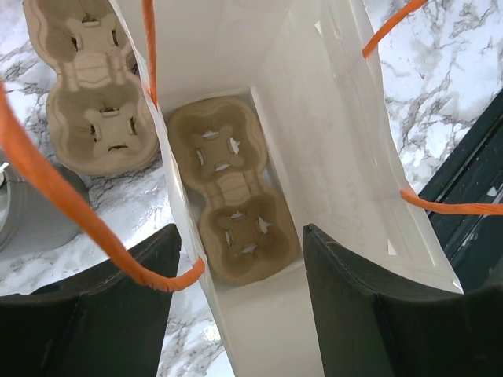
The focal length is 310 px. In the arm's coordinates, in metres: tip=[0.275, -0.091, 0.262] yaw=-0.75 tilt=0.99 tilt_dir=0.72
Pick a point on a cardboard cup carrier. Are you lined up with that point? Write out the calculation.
Cardboard cup carrier: pixel (232, 196)
Where the gripper would land if it went straight down: (220, 227)
Gap right in the image ≈ 0.011 m
Gap up in the image ≈ 0.035 m
Image right, in the arm's axes = (cos(yaw), sin(yaw)) = (cos(-0.75), sin(-0.75)) = (0.732, -0.682)
Image up, in the arm's axes = (-sin(yaw), cos(yaw)) = (0.682, 0.732)
Move = gap right × image right + gap up × image up = 0.011 × (0.732, -0.682) + 0.035 × (0.682, 0.732) = (0.032, 0.018) m
Target = tip + move = (0.275, -0.091) + (0.032, 0.018) = (0.307, -0.073) m
Distance to move = √(0.032² + 0.018²) = 0.037 m
Lined up (within 0.02 m)? 0.037 ≥ 0.02, so no
